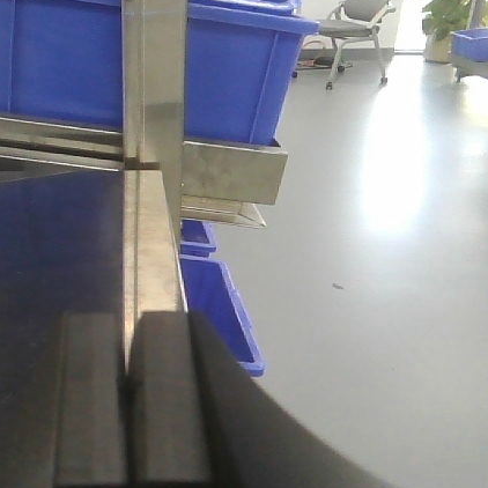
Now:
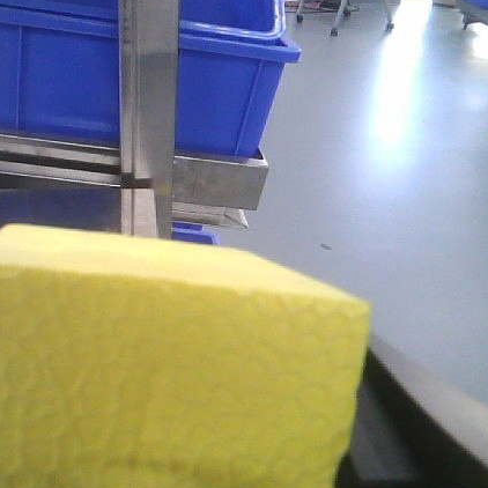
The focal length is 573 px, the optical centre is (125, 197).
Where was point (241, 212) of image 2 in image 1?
[257, 209]
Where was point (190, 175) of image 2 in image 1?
[200, 163]
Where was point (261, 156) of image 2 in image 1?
[278, 144]
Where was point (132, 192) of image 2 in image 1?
[137, 173]
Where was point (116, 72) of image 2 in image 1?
[118, 46]
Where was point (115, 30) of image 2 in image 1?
out of view
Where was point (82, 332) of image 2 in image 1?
out of view
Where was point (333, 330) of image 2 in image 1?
out of view
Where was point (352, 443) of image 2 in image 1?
out of view
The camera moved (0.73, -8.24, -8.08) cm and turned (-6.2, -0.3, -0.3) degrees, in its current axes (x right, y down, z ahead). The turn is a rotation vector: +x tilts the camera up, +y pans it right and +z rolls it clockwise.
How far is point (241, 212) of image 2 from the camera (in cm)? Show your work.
Same point in image 1: (257, 209)
Lens distortion: small
Corrected for the turn = (257, 209) rotated by (6.2, 0.3, 0.3) degrees = (261, 148)
Disparity in y = 148 - 212 = -64 px
Pixels from centre = 148 - 197 = -49 px
Depth = (focal length × move down - pixels from centre × move ahead) / disparity = (573 × (-8.24) - (-49) × (-8.08)) / (-64) = (-4721.52 - 395.92) / (-64) = -5117.44 / (-64) = 80.0 cm
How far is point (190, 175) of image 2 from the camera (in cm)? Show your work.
Same point in image 1: (200, 163)
Lens distortion: small
Corrected for the turn = (200, 163) rotated by (6.2, 0.3, 0.3) degrees = (204, 100)
Disparity in y = 100 - 175 = -75 px
Pixels from centre = 100 - 197 = -97 px
Depth = (focal length × move down - pixels from centre × move ahead) / disparity = (573 × (-8.24) - (-97) × (-8.08)) / (-75) = (-4721.52 - 783.76) / (-75) = -5505.28 / (-75) = 73.4 cm
